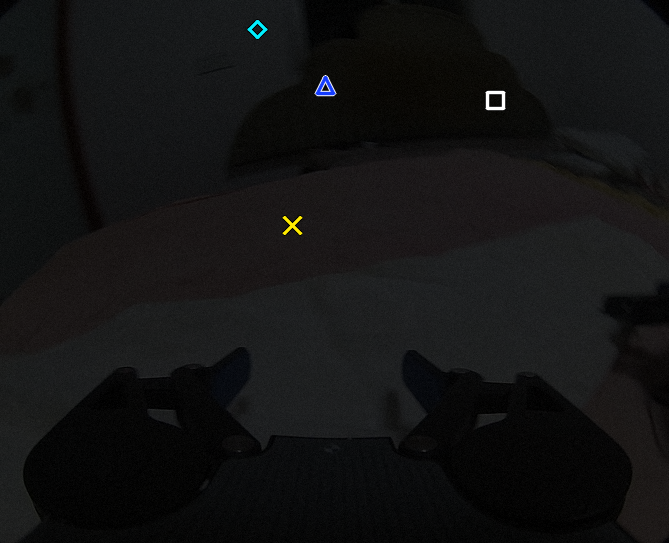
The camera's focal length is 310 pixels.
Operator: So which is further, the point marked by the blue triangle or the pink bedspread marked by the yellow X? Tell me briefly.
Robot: That's the point marked by the blue triangle.
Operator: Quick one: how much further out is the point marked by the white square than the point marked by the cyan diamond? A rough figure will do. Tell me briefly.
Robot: 33cm more distance.
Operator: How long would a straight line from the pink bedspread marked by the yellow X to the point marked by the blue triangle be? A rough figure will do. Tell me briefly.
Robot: They're about 119cm apart.
